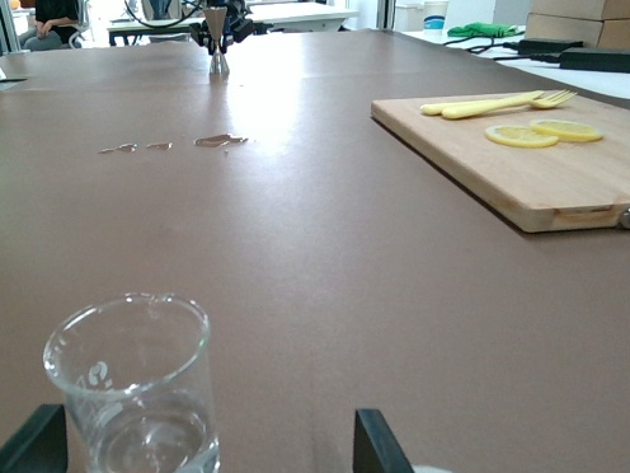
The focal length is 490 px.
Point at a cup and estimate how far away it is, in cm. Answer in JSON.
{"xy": [126, 363], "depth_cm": 17.1}
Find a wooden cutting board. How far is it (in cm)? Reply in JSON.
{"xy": [564, 186], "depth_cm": 33.7}
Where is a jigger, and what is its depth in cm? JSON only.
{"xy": [214, 14], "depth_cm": 89.6}
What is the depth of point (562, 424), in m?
0.182
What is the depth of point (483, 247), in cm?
30.4
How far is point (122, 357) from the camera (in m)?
0.171
